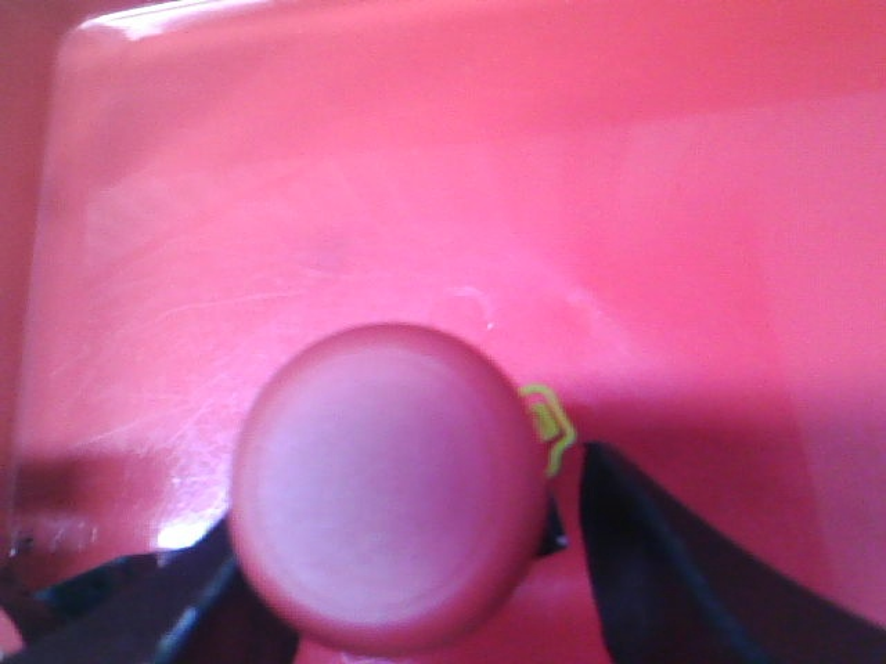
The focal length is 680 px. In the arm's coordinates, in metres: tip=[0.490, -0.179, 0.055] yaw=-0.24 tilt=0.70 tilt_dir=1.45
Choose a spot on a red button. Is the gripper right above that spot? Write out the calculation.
Red button: pixel (389, 491)
Spot straight below the gripper: (456, 503)
Offset right in the picture ≈ -0.003 m
Offset up in the picture ≈ -0.002 m
Picture right, in the arm's axes = (cos(yaw), sin(yaw)) = (cos(-0.24), sin(-0.24)) = (0.971, -0.238)
Picture up, in the arm's axes = (-sin(yaw), cos(yaw)) = (0.238, 0.971)
Move = offset right × picture right + offset up × picture up = -0.003 × (0.971, -0.238) + (-0.002) × (0.238, 0.971) = (-0.003, -0.001) m
Goal = tip + move = (0.490, -0.179) + (-0.003, -0.001) = (0.487, -0.180) m
Distance to move = √((-0.003)² + (-0.001)²) = 0.003 m
Lined up (within 0.02 m)? 0.003 < 0.02, so yes
